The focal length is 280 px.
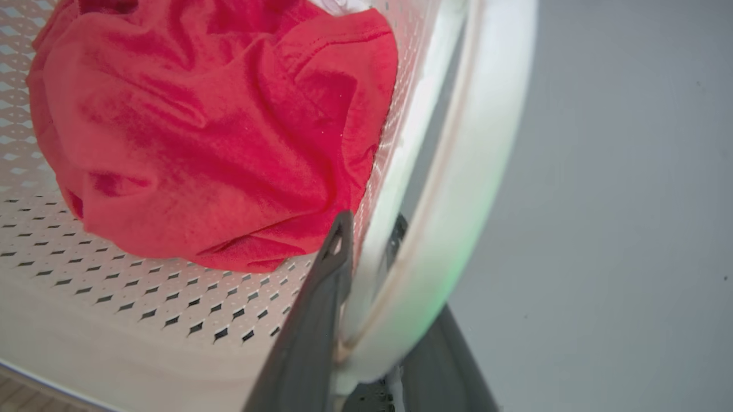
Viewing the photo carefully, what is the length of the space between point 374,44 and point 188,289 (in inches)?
7.81

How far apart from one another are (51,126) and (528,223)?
0.494 meters

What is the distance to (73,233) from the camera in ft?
0.633

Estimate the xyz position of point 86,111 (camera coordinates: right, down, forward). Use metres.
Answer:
(-0.171, -0.056, 0.166)

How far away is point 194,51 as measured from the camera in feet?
0.600

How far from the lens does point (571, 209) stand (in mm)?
385

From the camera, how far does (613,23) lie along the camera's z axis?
38.1cm

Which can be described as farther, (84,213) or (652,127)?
(652,127)

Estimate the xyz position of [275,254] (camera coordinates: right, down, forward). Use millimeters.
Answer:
(-64, 38, 200)

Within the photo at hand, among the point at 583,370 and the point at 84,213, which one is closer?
the point at 84,213

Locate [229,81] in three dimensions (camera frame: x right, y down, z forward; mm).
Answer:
(-82, -73, 170)

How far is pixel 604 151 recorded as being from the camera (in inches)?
15.21

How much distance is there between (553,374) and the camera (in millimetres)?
356

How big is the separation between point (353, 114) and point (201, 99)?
9.2cm

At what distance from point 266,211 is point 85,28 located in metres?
0.174

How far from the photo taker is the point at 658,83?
38.3 cm

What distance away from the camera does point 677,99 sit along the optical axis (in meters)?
0.383

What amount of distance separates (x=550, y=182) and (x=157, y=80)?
44.4 cm

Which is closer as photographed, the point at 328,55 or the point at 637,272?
the point at 328,55

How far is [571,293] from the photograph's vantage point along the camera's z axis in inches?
14.78

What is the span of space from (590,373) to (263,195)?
469 mm
